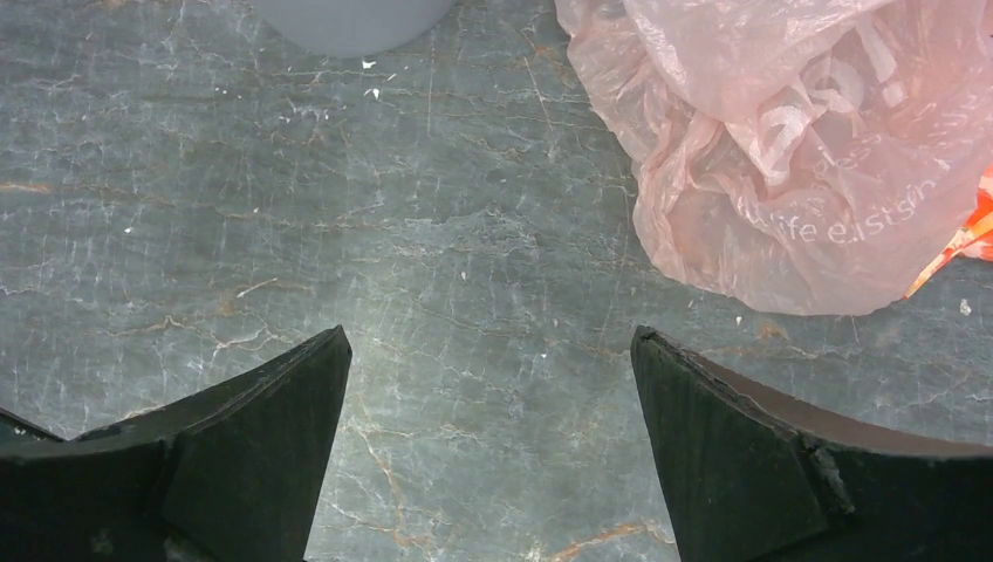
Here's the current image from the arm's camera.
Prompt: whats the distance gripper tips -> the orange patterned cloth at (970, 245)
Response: 13.7 inches

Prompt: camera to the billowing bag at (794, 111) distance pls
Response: 9.5 inches

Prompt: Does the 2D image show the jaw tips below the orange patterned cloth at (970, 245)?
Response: Yes

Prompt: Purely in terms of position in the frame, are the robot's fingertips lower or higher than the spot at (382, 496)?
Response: Higher

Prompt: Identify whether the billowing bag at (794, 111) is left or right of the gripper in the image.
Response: Right

